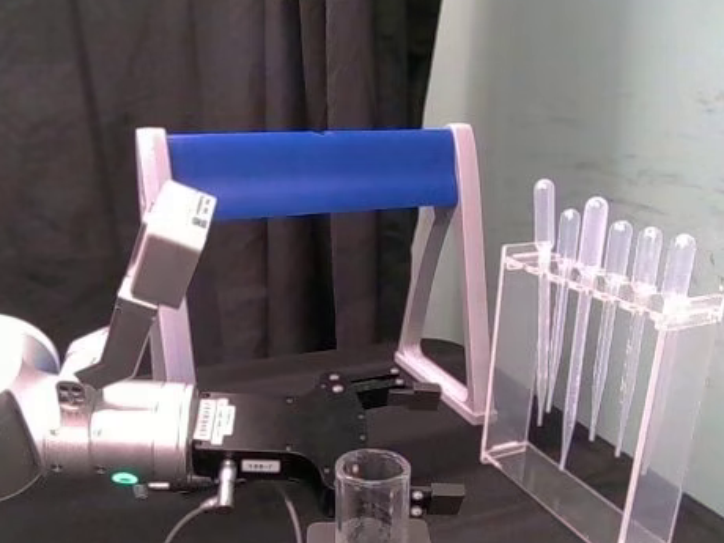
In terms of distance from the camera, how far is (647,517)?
39.7 centimetres

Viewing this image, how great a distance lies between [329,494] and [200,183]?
0.898ft

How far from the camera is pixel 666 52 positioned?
0.812m

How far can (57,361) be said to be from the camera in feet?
1.182

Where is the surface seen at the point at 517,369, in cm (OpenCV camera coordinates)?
(12.9, 8.2, 51.9)

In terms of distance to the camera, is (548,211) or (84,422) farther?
(548,211)

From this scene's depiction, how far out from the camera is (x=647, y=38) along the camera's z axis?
33.04 inches

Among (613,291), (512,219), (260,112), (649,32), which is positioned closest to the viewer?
(613,291)

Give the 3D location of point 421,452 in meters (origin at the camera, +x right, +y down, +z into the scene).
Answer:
(0.052, 0.161, 0.543)

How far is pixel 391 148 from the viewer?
0.556 metres

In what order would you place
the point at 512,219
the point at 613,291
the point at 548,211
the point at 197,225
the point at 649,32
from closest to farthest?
the point at 197,225
the point at 613,291
the point at 548,211
the point at 649,32
the point at 512,219

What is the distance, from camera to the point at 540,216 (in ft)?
1.540

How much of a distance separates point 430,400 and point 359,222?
1.715 feet

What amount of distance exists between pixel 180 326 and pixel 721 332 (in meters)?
0.639

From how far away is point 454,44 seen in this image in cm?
127.0

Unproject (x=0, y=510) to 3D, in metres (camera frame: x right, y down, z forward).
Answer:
(-0.276, 0.183, 0.444)

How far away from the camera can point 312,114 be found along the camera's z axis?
3.196 ft

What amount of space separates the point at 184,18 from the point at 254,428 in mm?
913

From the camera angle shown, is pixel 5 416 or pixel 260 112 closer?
pixel 5 416

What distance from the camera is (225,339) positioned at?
1129 millimetres

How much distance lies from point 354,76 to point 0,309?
2.456 feet

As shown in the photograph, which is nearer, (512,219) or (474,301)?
(474,301)

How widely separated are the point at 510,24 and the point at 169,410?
98.0 centimetres
